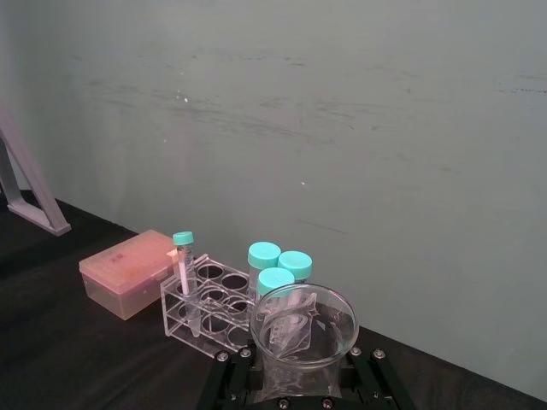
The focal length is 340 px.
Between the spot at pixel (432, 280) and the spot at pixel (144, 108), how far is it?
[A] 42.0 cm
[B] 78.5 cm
B
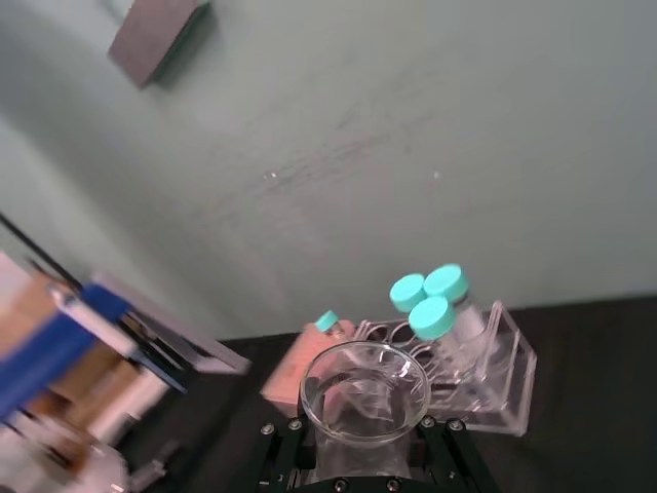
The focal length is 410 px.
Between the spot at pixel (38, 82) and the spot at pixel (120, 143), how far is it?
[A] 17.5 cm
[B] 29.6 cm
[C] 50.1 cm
B
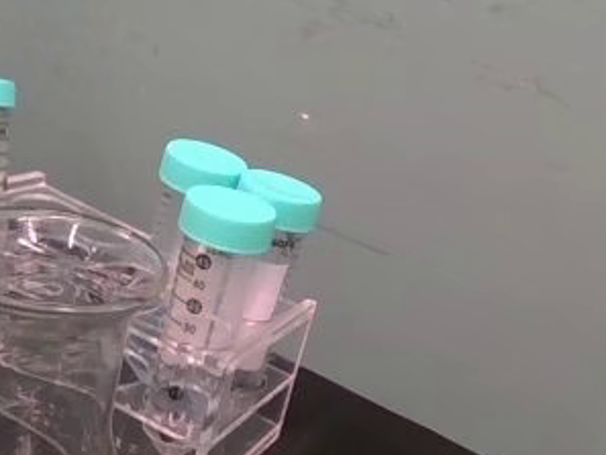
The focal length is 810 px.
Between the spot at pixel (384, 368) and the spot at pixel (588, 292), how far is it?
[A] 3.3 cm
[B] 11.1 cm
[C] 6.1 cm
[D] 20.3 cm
D
